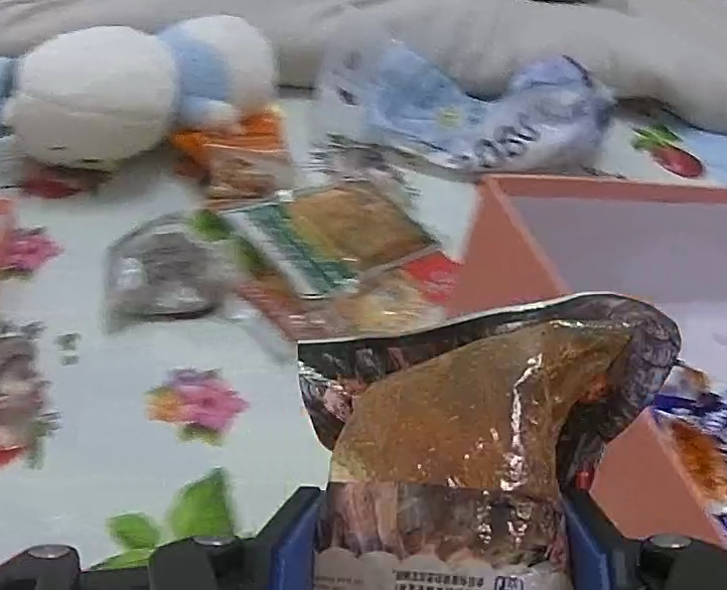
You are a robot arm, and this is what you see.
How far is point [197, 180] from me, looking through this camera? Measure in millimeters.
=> roughly 598 mm
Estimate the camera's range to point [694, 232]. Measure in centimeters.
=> roughly 54.4 cm
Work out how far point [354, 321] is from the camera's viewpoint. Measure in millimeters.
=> roughly 506 mm
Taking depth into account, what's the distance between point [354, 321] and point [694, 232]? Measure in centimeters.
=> roughly 27.2 cm
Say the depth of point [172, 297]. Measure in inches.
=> roughly 18.8 in
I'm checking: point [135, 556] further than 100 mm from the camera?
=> yes
